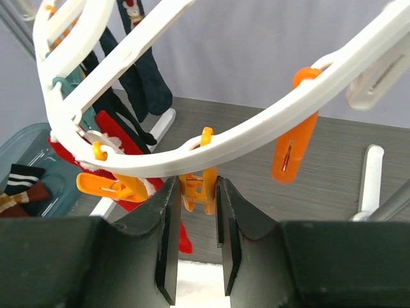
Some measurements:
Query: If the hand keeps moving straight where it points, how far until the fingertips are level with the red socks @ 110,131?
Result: 10 cm.
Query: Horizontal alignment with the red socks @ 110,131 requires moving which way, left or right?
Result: Left.
